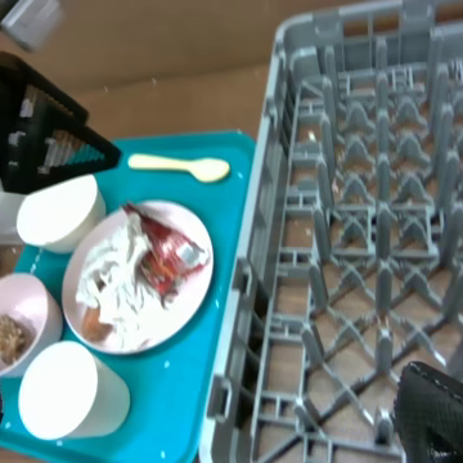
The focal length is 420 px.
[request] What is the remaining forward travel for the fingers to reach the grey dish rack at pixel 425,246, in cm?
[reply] 28.2 centimeters more.
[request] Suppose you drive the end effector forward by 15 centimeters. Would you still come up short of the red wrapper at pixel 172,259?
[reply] Yep.
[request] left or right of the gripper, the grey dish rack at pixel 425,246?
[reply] Right!
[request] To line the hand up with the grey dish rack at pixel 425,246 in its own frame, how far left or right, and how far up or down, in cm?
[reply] Go 21.5 centimeters right and 10.7 centimeters down.
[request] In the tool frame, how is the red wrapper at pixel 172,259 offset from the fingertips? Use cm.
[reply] Go 2.9 centimeters left, 15.5 centimeters down and 34.4 centimeters forward.
